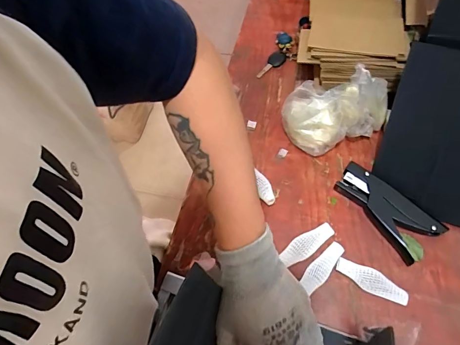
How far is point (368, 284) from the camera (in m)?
0.43
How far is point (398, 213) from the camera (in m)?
0.47
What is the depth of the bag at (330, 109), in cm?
51.2
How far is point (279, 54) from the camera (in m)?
0.65
